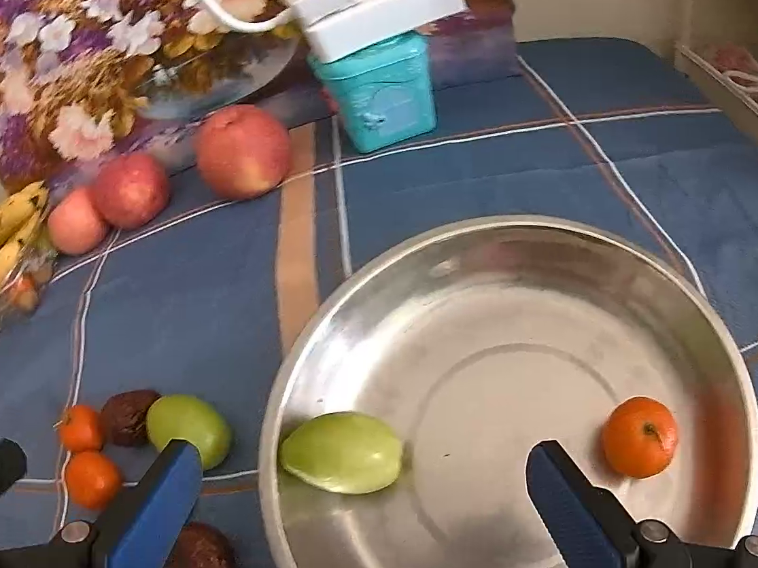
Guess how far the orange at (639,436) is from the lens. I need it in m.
around 0.141 meters
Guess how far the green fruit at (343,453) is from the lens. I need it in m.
around 0.166 meters
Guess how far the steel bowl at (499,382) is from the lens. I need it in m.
around 0.198 meters
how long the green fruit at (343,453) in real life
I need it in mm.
around 55 millimeters
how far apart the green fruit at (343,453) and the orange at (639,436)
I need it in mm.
around 125 millimeters
